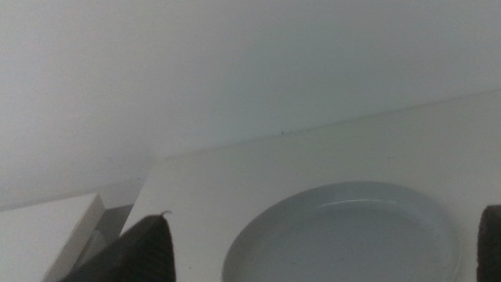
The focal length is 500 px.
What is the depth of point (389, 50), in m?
0.622
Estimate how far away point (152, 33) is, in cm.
59.4
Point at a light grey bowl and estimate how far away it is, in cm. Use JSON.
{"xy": [347, 252], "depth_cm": 41.5}
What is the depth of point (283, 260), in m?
0.423
